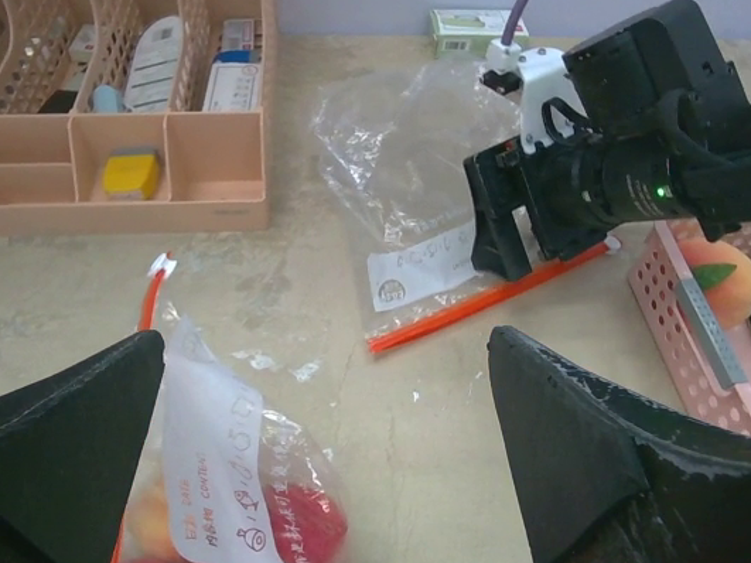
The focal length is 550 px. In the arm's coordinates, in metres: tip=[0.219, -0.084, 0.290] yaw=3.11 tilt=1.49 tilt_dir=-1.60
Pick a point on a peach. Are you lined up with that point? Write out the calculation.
Peach: pixel (726, 273)
Going straight down, the gripper lands at: (329, 507)
Gap right in the picture ≈ 0.288 m
Gap up in the picture ≈ 0.157 m
Picture right, in the arm's axes = (cos(yaw), sin(yaw)) = (cos(3.11), sin(3.11)) = (-1.000, 0.032)
Picture up, in the arm's axes = (-sin(yaw), cos(yaw)) = (-0.032, -1.000)
Move = gap right × picture right + gap up × picture up = 0.288 × (-1.000, 0.032) + 0.157 × (-0.032, -1.000) = (-0.293, -0.148) m
New position = tip + move = (0.219, -0.084) + (-0.293, -0.148) = (-0.074, -0.232) m
Distance to move = √((-0.293)² + (-0.148)²) = 0.328 m
Lined up (within 0.02 m)? 0.328 ≥ 0.02, so no
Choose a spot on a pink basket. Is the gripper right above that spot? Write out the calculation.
Pink basket: pixel (730, 386)
Going straight down, the gripper lands at: (329, 507)
Gap right in the picture ≈ 0.261 m
Gap up in the picture ≈ 0.072 m
Picture right, in the arm's axes = (cos(yaw), sin(yaw)) = (cos(3.11), sin(3.11)) = (-1.000, 0.032)
Picture up, in the arm's axes = (-sin(yaw), cos(yaw)) = (-0.032, -1.000)
Move = gap right × picture right + gap up × picture up = 0.261 × (-1.000, 0.032) + 0.072 × (-0.032, -1.000) = (-0.263, -0.064) m
New position = tip + move = (0.219, -0.084) + (-0.263, -0.064) = (-0.044, -0.148) m
Distance to move = √((-0.263)² + (-0.064)²) = 0.271 m
Lined up (within 0.02 m)? 0.271 ≥ 0.02, so no
